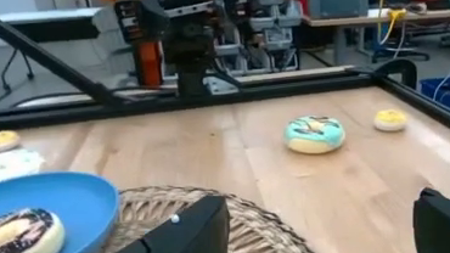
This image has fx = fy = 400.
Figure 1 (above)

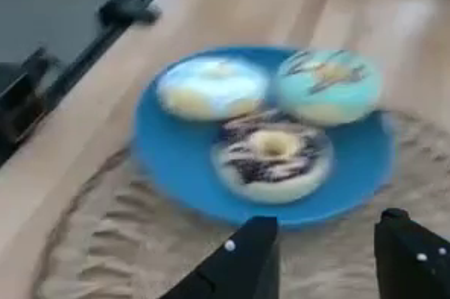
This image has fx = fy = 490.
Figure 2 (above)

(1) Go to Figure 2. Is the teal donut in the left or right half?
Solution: Right.
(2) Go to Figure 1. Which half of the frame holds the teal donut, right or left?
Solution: Right.
